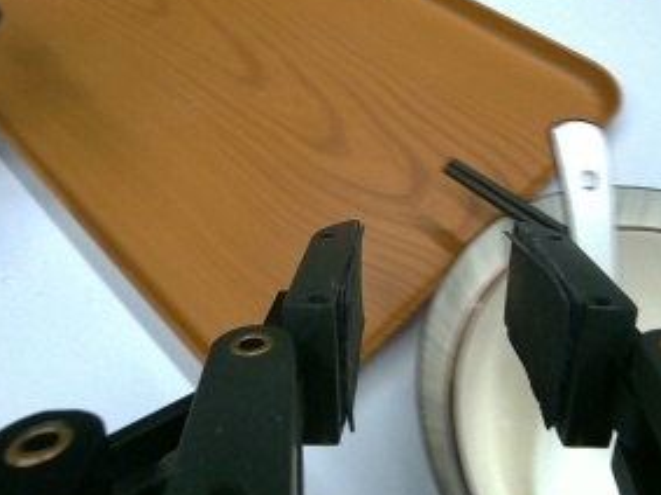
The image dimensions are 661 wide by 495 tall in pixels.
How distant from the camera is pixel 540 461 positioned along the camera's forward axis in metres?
0.145

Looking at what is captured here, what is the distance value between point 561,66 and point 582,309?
0.874 ft

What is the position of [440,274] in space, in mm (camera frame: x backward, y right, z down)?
(-222, 49, 12)

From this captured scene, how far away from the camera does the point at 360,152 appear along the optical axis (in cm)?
26.5

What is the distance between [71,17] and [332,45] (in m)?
0.173

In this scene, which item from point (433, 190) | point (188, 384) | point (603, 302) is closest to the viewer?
point (603, 302)

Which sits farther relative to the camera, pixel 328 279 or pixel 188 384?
pixel 188 384

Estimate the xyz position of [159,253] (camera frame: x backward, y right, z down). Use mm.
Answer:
(-241, -76, 3)

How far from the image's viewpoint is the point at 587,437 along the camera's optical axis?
0.074 m

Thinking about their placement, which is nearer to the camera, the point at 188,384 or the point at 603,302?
the point at 603,302

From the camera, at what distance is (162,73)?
1.021 ft

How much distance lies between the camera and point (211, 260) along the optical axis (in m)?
0.237

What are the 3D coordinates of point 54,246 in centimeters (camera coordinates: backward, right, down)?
(-25.1, -12.6, -0.1)

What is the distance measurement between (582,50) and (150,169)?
0.871ft

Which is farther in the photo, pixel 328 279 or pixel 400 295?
pixel 400 295

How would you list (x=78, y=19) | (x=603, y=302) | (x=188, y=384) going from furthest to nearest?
1. (x=78, y=19)
2. (x=188, y=384)
3. (x=603, y=302)

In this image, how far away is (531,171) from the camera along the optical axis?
0.249 m

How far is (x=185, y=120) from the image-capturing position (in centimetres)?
28.8

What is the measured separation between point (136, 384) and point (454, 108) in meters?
0.207

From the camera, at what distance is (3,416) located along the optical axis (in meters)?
0.208

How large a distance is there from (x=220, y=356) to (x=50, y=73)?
0.310 m

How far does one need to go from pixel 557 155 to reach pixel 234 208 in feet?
0.514

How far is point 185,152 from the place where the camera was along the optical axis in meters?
0.274
